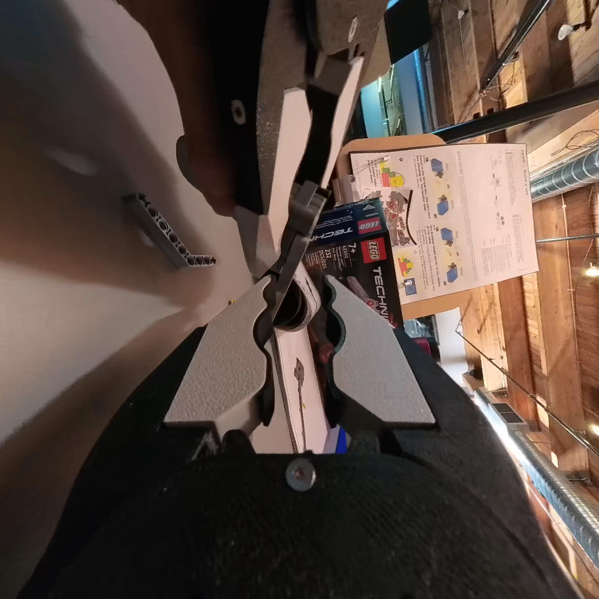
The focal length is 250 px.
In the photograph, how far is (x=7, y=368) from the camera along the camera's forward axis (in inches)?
2.99

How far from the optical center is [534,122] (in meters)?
2.916

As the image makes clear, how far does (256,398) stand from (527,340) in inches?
252.16

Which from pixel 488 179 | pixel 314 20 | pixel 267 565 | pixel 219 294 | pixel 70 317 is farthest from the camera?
pixel 488 179

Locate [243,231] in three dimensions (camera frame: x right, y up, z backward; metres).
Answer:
(-0.027, 0.032, -0.120)

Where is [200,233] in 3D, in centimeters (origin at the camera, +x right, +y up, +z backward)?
(-7.0, 4.7, -17.7)

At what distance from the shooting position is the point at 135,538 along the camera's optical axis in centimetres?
4.2

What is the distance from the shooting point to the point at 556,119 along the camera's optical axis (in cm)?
256.2

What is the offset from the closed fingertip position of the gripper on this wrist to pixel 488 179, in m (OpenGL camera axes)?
(0.388, 0.232, -0.363)

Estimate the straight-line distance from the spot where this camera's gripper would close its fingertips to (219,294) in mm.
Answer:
70

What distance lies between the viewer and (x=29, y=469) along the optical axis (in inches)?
3.02

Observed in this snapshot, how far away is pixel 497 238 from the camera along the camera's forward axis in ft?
1.732

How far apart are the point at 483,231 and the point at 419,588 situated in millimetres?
624

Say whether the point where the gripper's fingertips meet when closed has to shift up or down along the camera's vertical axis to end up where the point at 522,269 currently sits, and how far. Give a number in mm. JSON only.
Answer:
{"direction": "up", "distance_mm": 52}

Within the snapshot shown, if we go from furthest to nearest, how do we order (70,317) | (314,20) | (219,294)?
(219,294) → (70,317) → (314,20)

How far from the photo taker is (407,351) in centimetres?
8.3

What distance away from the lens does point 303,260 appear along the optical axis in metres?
0.363

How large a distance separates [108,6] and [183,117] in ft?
0.397

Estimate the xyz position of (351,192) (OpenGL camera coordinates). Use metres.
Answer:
(0.089, 0.184, -0.430)

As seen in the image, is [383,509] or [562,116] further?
[562,116]

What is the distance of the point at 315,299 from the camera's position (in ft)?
0.998

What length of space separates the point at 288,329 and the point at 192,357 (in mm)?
172

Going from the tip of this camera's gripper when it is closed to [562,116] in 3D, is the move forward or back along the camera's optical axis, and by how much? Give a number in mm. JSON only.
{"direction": "forward", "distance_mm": 2314}

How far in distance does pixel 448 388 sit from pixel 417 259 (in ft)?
1.510

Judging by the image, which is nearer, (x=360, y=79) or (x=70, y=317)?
(x=70, y=317)

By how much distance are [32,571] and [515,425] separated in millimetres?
6070

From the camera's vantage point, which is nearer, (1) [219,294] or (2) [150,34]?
(2) [150,34]
